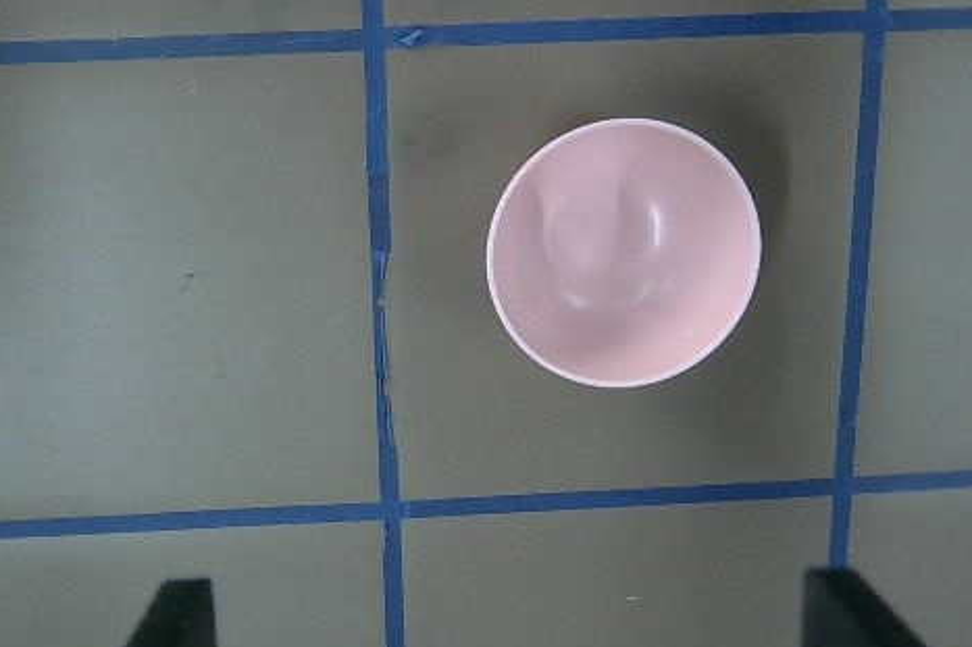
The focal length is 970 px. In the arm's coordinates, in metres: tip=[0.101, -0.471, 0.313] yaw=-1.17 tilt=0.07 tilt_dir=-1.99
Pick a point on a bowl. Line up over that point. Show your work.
Bowl: pixel (623, 240)
Spot straight below the gripper: (431, 270)
Offset right in the image ≈ 0.092 m
Offset up in the image ≈ 0.013 m
Image right, in the arm's axes = (cos(yaw), sin(yaw)) = (cos(-1.17), sin(-1.17)) = (0.390, -0.921)
Image up, in the arm's axes = (-sin(yaw), cos(yaw)) = (0.921, 0.390)
Move = offset right × image right + offset up × image up = 0.092 × (0.390, -0.921) + 0.013 × (0.921, 0.390) = (0.048, -0.080) m
Goal = tip + move = (0.101, -0.471) + (0.048, -0.080) = (0.149, -0.551) m
Distance to move = √(0.048² + (-0.080)²) = 0.093 m
Lined up to begin with (within 0.02 m)? 0.093 ≥ 0.02, so no
